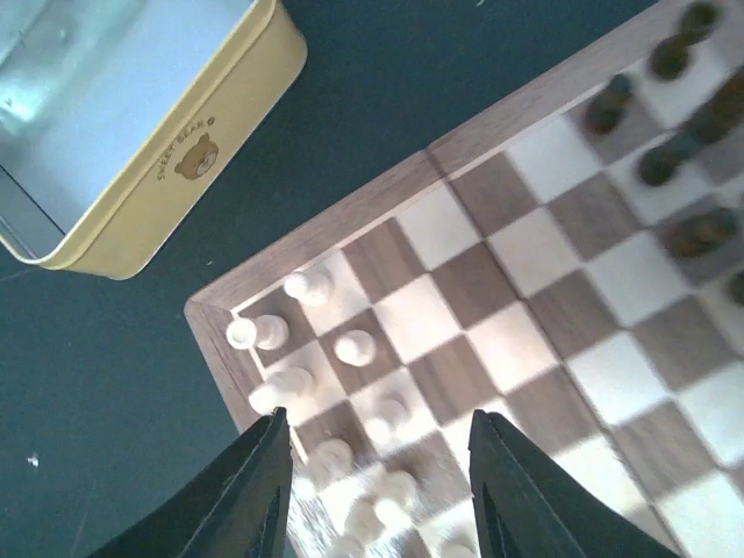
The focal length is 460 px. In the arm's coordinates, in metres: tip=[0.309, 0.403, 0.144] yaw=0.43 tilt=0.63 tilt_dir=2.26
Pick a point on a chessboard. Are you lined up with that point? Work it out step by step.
Chessboard: pixel (505, 266)
Going straight down, the gripper lands at: (425, 393)
Offset right in the image ≈ 0.036 m
Offset up in the image ≈ 0.054 m
Image right, in the arm's axes = (cos(yaw), sin(yaw)) = (cos(0.43), sin(0.43)) = (0.909, 0.417)
Image up, in the arm's axes = (-sin(yaw), cos(yaw)) = (-0.417, 0.909)
Move = offset right × image right + offset up × image up = 0.036 × (0.909, 0.417) + 0.054 × (-0.417, 0.909) = (0.010, 0.064) m
New position = tip + move = (0.309, 0.403) + (0.010, 0.064) = (0.319, 0.467) m
Length of the move = √(0.010² + 0.064²) = 0.065 m
Lined up (within 0.02 m)? 0.065 ≥ 0.02, so no
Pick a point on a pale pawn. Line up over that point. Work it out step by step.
Pale pawn: pixel (310, 287)
Going straight down, the gripper lands at: (425, 393)
Offset right in the image ≈ -0.045 m
Offset up in the image ≈ 0.045 m
Image right, in the arm's axes = (cos(yaw), sin(yaw)) = (cos(0.43), sin(0.43)) = (0.909, 0.417)
Image up, in the arm's axes = (-sin(yaw), cos(yaw)) = (-0.417, 0.909)
Move = offset right × image right + offset up × image up = -0.045 × (0.909, 0.417) + 0.045 × (-0.417, 0.909) = (-0.060, 0.022) m
New position = tip + move = (0.309, 0.403) + (-0.060, 0.022) = (0.249, 0.425) m
Length of the move = √((-0.060)² + 0.022²) = 0.064 m
Lined up to begin with (within 0.02 m)? 0.064 ≥ 0.02, so no
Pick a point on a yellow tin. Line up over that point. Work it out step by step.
Yellow tin: pixel (112, 241)
Going straight down, the gripper lands at: (425, 393)
Offset right in the image ≈ -0.157 m
Offset up in the image ≈ 0.074 m
Image right, in the arm's axes = (cos(yaw), sin(yaw)) = (cos(0.43), sin(0.43)) = (0.909, 0.417)
Image up, in the arm's axes = (-sin(yaw), cos(yaw)) = (-0.417, 0.909)
Move = offset right × image right + offset up × image up = -0.157 × (0.909, 0.417) + 0.074 × (-0.417, 0.909) = (-0.174, 0.002) m
New position = tip + move = (0.309, 0.403) + (-0.174, 0.002) = (0.135, 0.405) m
Length of the move = √((-0.174)² + 0.002²) = 0.174 m
Lined up to begin with (within 0.02 m)? 0.174 ≥ 0.02, so no
